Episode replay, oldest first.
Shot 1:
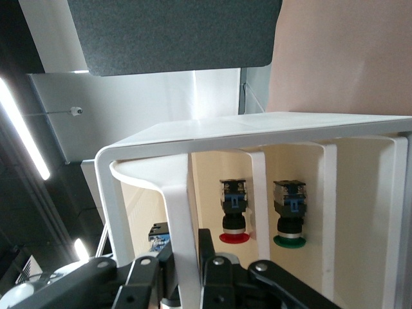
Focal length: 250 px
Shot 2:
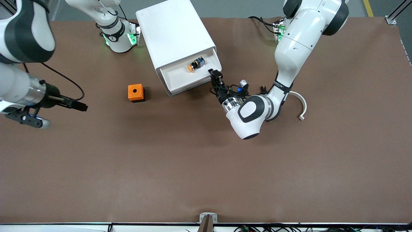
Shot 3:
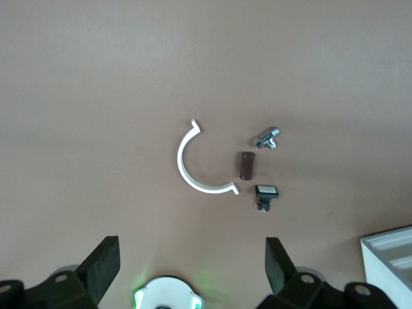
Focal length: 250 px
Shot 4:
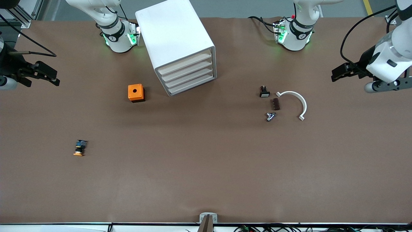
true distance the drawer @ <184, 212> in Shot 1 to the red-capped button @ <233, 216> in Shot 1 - 20 centimetres
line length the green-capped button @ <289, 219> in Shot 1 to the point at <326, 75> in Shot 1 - 24 centimetres
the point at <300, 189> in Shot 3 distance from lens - 60 centimetres
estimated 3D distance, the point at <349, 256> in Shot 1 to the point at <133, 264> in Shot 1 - 28 centimetres
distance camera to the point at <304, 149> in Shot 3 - 57 centimetres
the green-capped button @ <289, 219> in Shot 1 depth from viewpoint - 30 centimetres
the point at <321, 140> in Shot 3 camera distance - 57 centimetres
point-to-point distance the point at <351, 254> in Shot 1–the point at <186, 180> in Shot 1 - 27 centimetres
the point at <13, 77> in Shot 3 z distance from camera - 53 centimetres
